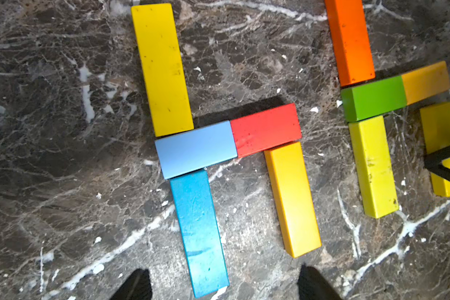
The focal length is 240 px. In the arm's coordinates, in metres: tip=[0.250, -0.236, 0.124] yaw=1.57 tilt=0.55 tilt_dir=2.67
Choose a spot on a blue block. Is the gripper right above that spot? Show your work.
Blue block: at (191, 193)
Where the gripper would land: (187, 212)
Error right in the picture ≈ 0.004 m
Error up in the picture ≈ 0.013 m
Picture right, in the arm's axes = (cos(yaw), sin(yaw)) = (cos(1.57), sin(1.57)) = (0.001, 1.000)
Picture up, in the arm's axes = (-sin(yaw), cos(yaw)) = (-1.000, 0.001)
Move = error right × picture right + error up × picture up = 0.004 × (0.001, 1.000) + 0.013 × (-1.000, 0.001) = (-0.013, 0.004) m
Target = tip + move = (0.250, -0.236) + (-0.013, 0.004) = (0.237, -0.232) m
Distance to move = √((-0.013)² + 0.004²) = 0.014 m
Lined up (within 0.02 m)? 0.014 < 0.02, so yes
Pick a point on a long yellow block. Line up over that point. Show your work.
Long yellow block: at (288, 179)
Where the gripper would land: (187, 212)
Error right in the picture ≈ 0.086 m
Error up in the picture ≈ 0.020 m
Picture right, in the arm's axes = (cos(yaw), sin(yaw)) = (cos(1.57), sin(1.57)) = (0.001, 1.000)
Picture up, in the arm's axes = (-sin(yaw), cos(yaw)) = (-1.000, 0.001)
Move = error right × picture right + error up × picture up = 0.086 × (0.001, 1.000) + 0.020 × (-1.000, 0.001) = (-0.020, 0.086) m
Target = tip + move = (0.250, -0.236) + (-0.020, 0.086) = (0.230, -0.150) m
Distance to move = √((-0.020)² + 0.086²) = 0.088 m
Lined up before the move (within 0.02 m)? 0.088 ≥ 0.02, so no
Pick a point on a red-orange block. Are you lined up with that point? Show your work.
Red-orange block: at (346, 22)
Where the gripper would land: (187, 212)
Error right in the picture ≈ 0.145 m
Error up in the picture ≈ 0.151 m
Picture right, in the arm's axes = (cos(yaw), sin(yaw)) = (cos(1.57), sin(1.57)) = (0.001, 1.000)
Picture up, in the arm's axes = (-sin(yaw), cos(yaw)) = (-1.000, 0.001)
Move = error right × picture right + error up × picture up = 0.145 × (0.001, 1.000) + 0.151 × (-1.000, 0.001) = (-0.151, 0.145) m
Target = tip + move = (0.250, -0.236) + (-0.151, 0.145) = (0.099, -0.091) m
Distance to move = √((-0.151)² + 0.145²) = 0.209 m
Lined up (within 0.02 m)? 0.209 ≥ 0.02, so no
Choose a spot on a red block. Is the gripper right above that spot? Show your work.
Red block: at (269, 128)
Where the gripper would land: (187, 212)
Error right in the picture ≈ 0.068 m
Error up in the picture ≈ 0.060 m
Picture right, in the arm's axes = (cos(yaw), sin(yaw)) = (cos(1.57), sin(1.57)) = (0.001, 1.000)
Picture up, in the arm's axes = (-sin(yaw), cos(yaw)) = (-1.000, 0.001)
Move = error right × picture right + error up × picture up = 0.068 × (0.001, 1.000) + 0.060 × (-1.000, 0.001) = (-0.060, 0.068) m
Target = tip + move = (0.250, -0.236) + (-0.060, 0.068) = (0.190, -0.168) m
Distance to move = √((-0.060)² + 0.068²) = 0.091 m
Lined up (within 0.02 m)? 0.091 ≥ 0.02, so no
